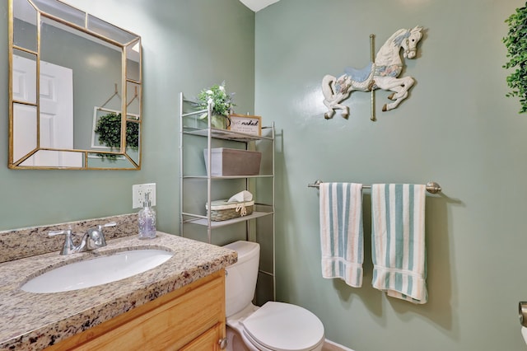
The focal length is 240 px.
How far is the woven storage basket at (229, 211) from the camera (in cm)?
139.9
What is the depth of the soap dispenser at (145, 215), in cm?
107.7
